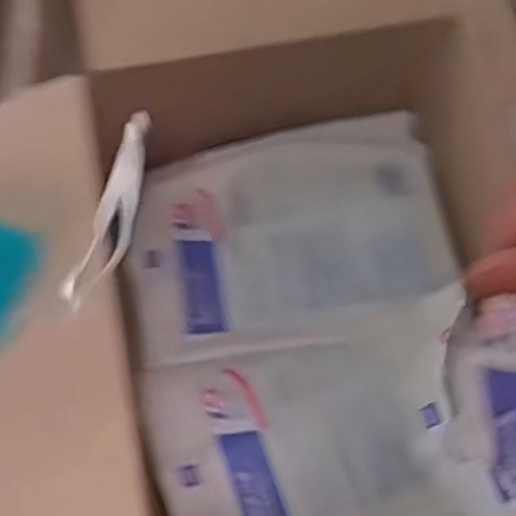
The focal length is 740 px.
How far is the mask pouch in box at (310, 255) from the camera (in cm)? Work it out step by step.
Edge pixels: (126, 277), (439, 198)
Actual span ≈ 18.7 cm
Apparent span = √((439 − 126)² + (277 − 198)²) = 323 px
Distance from the camera = focal length × actual span / apparent span = 740 × 18.7 / 323 = 42.8 cm
